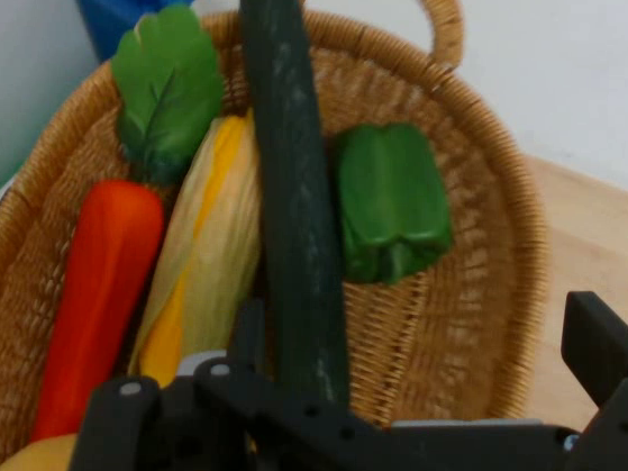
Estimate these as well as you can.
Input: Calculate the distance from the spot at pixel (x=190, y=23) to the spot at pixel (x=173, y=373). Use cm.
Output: 18.3 cm.
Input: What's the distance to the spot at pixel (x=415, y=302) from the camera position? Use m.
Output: 0.404 m.
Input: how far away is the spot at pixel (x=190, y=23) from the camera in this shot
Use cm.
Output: 36.1 cm.
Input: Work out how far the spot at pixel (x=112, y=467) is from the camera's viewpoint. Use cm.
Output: 10.5 cm.
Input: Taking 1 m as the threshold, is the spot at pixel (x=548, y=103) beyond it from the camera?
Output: No.
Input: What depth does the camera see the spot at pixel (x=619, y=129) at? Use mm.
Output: 485 mm.
